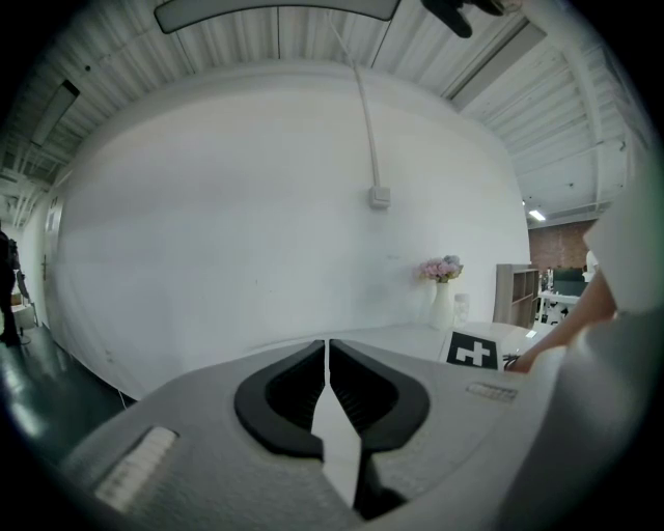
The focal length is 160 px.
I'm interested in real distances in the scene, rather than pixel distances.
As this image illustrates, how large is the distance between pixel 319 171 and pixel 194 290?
75.8 cm

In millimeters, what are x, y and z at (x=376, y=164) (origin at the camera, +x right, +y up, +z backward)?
(231, 490, -678)

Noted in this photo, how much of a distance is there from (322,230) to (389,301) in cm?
43.3

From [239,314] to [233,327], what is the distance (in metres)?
0.062

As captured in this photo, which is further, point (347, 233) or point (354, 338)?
point (347, 233)

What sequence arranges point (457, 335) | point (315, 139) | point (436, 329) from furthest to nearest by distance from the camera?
point (315, 139) → point (436, 329) → point (457, 335)

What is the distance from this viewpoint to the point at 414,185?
71.3cm

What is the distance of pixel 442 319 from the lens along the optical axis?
0.565 m

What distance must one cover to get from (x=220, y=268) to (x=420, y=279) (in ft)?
2.979

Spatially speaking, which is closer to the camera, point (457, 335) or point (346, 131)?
point (457, 335)

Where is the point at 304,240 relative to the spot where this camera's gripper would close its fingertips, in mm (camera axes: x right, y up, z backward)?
(-108, 149, -514)

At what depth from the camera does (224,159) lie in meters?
0.575

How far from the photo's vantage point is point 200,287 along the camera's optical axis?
0.551 metres

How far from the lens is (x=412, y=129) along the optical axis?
0.735m

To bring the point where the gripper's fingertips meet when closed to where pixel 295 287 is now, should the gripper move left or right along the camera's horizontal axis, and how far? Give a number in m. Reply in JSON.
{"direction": "left", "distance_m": 0.144}

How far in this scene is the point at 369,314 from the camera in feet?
2.148

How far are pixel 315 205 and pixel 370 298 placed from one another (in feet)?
1.513

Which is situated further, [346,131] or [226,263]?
[346,131]

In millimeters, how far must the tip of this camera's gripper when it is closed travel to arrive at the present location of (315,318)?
542

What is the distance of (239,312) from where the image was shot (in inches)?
22.60

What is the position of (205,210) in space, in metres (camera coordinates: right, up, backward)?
(-0.540, 0.235, -0.562)

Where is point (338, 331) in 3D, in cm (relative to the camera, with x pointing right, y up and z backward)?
(4.0, -28.6, -62.7)

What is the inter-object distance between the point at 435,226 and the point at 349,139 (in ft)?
2.084

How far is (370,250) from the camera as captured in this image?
2.184 ft

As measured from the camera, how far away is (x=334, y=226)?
0.645 m

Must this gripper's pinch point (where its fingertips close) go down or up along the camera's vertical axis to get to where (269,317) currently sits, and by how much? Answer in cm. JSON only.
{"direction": "down", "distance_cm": 16.7}

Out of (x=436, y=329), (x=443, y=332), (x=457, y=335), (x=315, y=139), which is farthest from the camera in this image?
(x=315, y=139)
